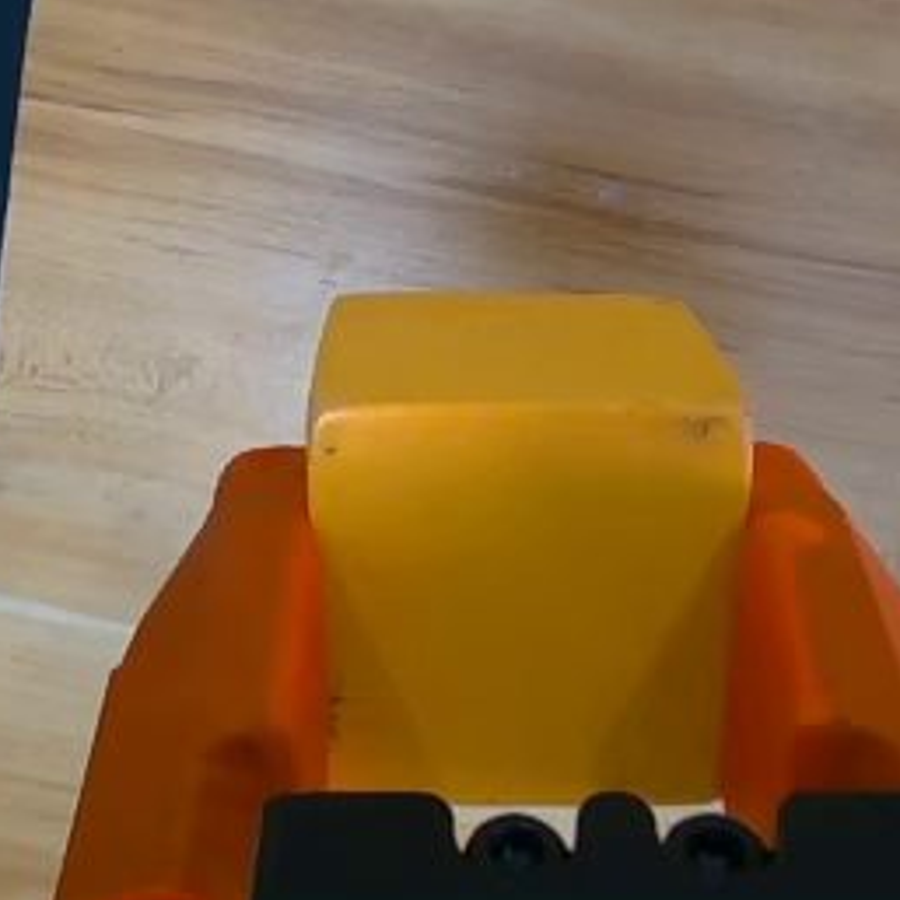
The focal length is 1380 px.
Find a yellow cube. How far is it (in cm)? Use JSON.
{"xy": [534, 460], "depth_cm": 12.7}
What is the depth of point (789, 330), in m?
0.240
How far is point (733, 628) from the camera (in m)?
0.132
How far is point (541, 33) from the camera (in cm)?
23.0
